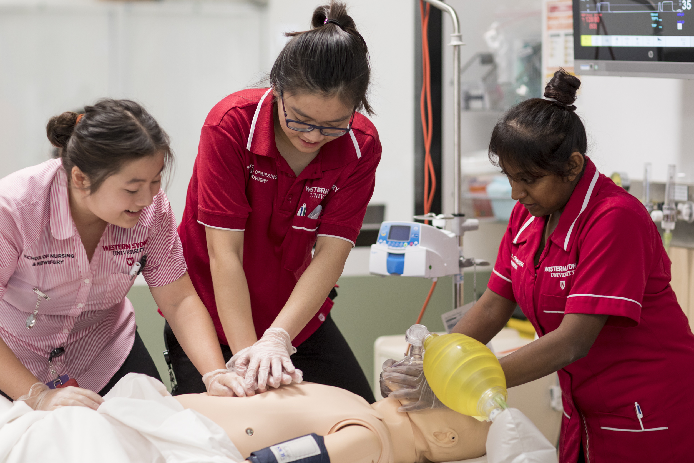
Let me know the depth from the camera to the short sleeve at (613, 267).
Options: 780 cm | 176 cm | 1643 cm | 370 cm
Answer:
176 cm
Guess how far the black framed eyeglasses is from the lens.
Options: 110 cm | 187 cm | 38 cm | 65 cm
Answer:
187 cm
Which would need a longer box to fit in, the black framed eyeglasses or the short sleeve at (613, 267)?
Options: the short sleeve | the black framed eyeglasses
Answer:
the short sleeve
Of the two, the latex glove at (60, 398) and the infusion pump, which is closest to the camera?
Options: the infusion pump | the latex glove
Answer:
the latex glove
